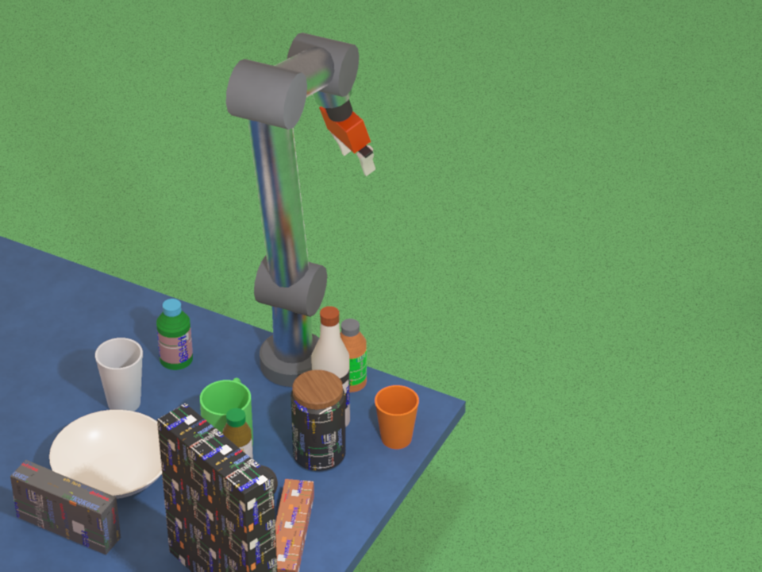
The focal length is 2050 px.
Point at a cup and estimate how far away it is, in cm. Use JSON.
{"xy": [121, 372], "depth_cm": 328.2}
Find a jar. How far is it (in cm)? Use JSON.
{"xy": [318, 420], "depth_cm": 317.6}
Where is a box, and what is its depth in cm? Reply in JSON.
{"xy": [293, 523], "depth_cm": 312.0}
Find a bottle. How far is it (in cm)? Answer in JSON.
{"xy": [355, 353], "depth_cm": 334.1}
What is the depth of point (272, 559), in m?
2.959
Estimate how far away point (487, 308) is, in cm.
470.7
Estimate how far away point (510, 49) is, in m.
5.520
